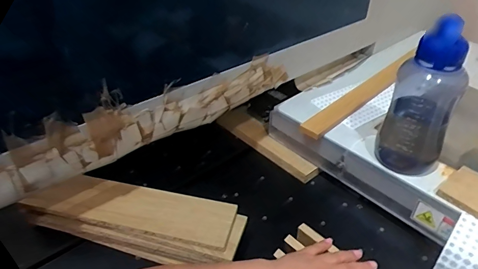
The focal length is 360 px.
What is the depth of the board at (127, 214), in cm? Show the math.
Endpoints: (30, 195), (229, 235)
True size ≈ 35.2 cm
Size in pixels = √((229 − 30)² + (235 − 195)²) = 203 px
Distance from the camera = focal length × true size ÷ size in pixels = 360 × 35.2 ÷ 203 = 62.4 cm
